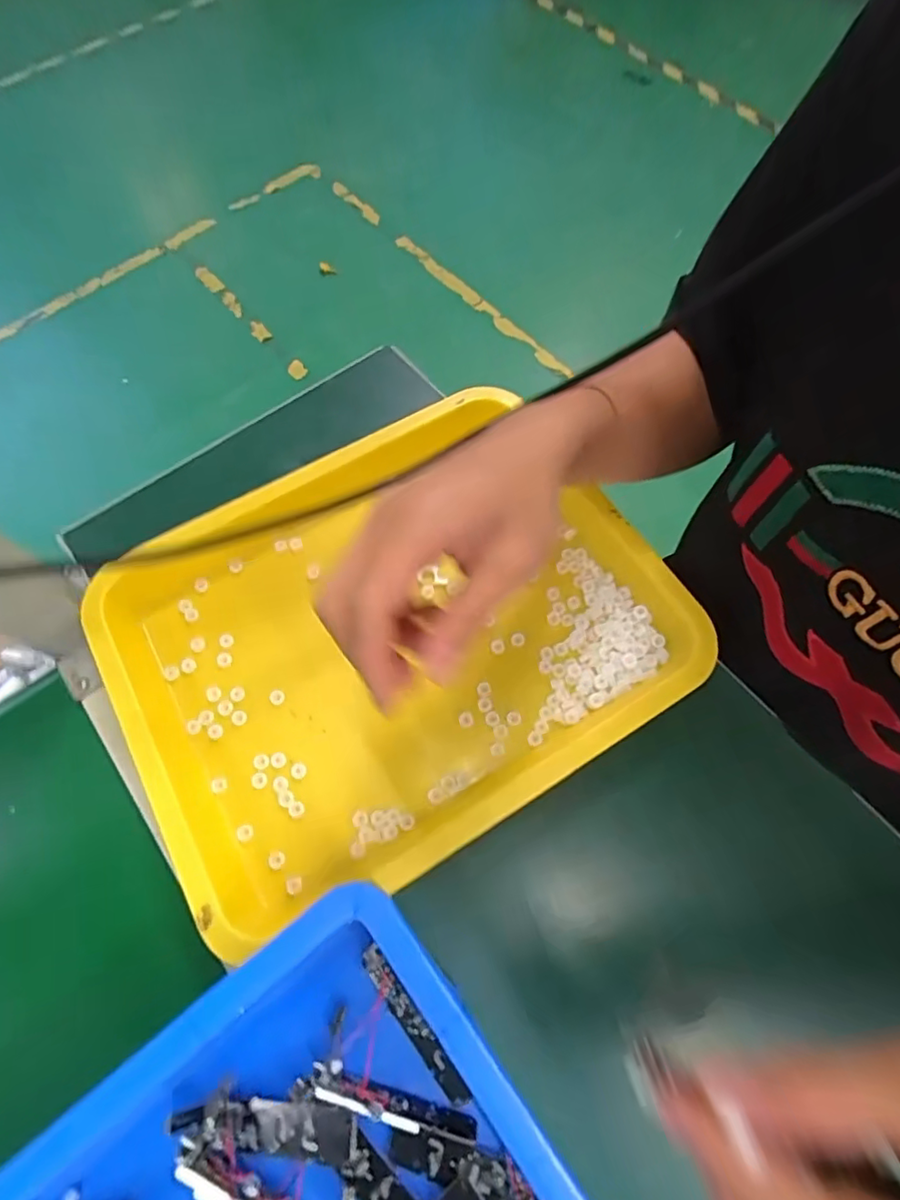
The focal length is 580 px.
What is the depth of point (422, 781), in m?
0.35
